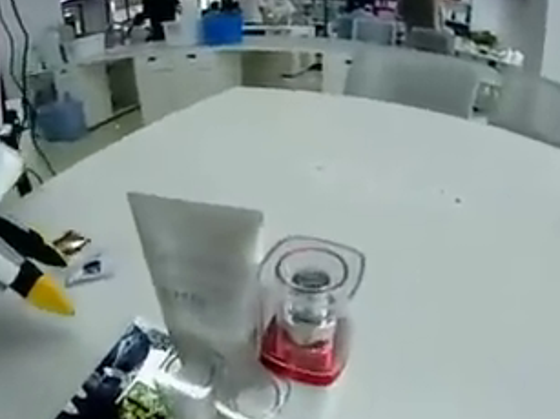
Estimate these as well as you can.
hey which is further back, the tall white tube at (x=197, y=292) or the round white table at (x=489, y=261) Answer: round white table
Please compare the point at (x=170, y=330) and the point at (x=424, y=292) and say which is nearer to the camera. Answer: point at (x=170, y=330)
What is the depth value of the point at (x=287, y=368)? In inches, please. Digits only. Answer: 6
